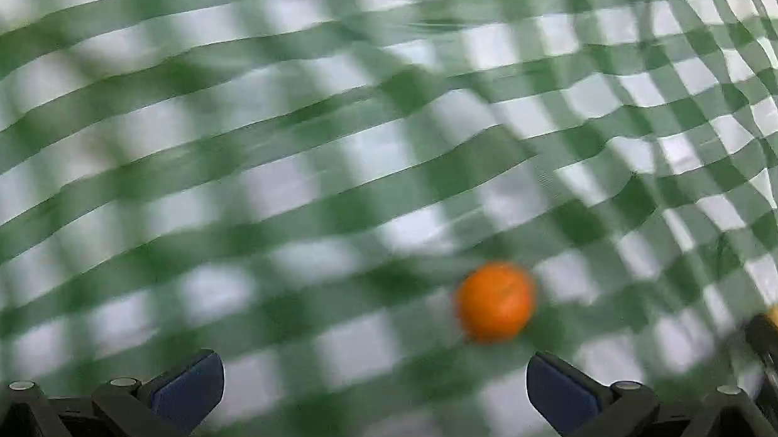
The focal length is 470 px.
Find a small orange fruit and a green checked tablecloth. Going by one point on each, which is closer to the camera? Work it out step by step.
Small orange fruit: pixel (494, 301), depth ≈ 21.3 cm
Green checked tablecloth: pixel (330, 74), depth ≈ 26.9 cm
Depths: 21.3 < 26.9
Closer: small orange fruit
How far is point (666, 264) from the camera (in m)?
0.237
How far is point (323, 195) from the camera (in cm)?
26.6
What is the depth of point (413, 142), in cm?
27.8
